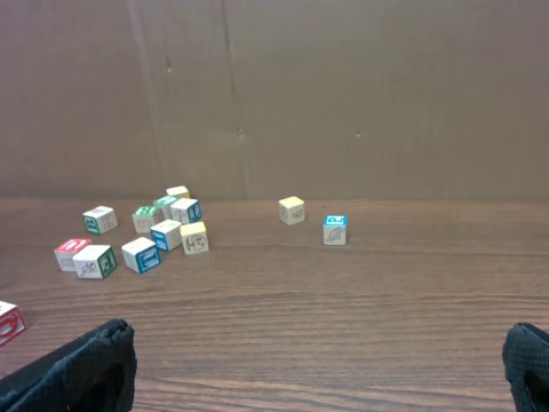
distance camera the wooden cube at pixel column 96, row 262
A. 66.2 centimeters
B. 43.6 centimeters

B

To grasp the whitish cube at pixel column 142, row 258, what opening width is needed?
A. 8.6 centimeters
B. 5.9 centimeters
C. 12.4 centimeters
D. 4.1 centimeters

D

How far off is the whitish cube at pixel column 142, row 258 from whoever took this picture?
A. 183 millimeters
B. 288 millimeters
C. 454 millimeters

C

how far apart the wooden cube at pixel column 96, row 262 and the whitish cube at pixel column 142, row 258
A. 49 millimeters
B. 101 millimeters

A

